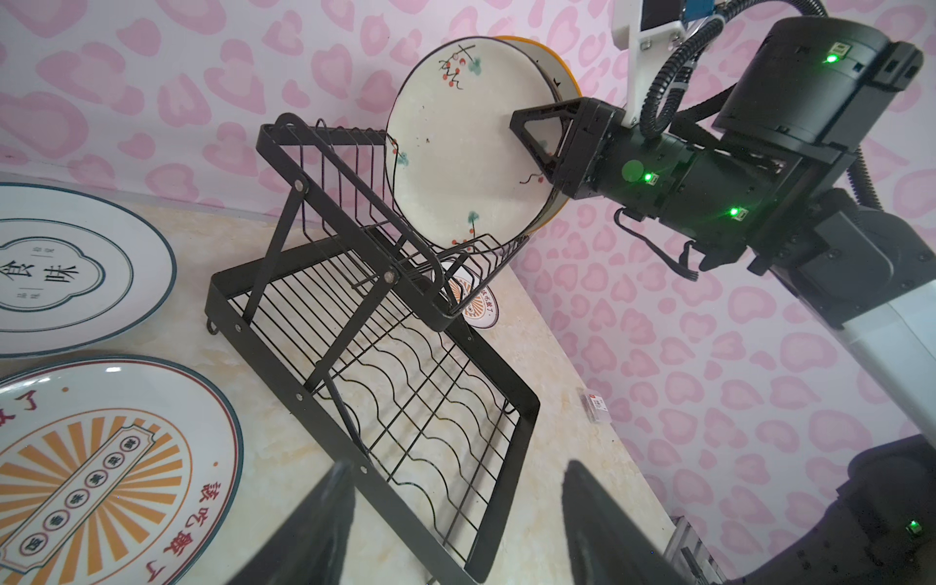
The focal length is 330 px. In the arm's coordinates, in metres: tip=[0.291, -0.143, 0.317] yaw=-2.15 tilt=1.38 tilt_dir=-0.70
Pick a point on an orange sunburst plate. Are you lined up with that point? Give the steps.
Orange sunburst plate: pixel (101, 481)
Going straight down, the gripper lands: below the image
Gap right in the image ≈ -0.137 m
Gap up in the image ≈ 0.074 m
Image right, in the arm's axes = (cos(yaw), sin(yaw)) = (cos(-2.15), sin(-2.15)) = (-0.547, -0.837)
Image up, in the arm's axes = (-sin(yaw), cos(yaw)) = (0.837, -0.547)
Move = gap right * image right + gap up * image up = -0.137 * (-0.547, -0.837) + 0.074 * (0.837, -0.547) = (0.137, 0.074) m
New position = tip + move = (0.291, -0.143) + (0.137, 0.074) = (0.428, -0.069) m
Distance to move = sqrt(0.137^2 + 0.074^2) = 0.156 m
Lined up (within 0.02 m)? 0.156 >= 0.02, so no
